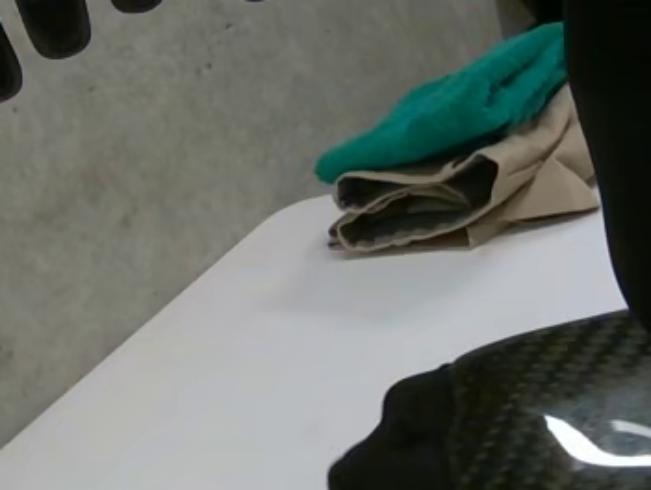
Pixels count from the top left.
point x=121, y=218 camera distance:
0.787 m
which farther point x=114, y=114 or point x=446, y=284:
point x=114, y=114
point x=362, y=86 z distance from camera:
1.195 m
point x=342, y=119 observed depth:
1.140 m
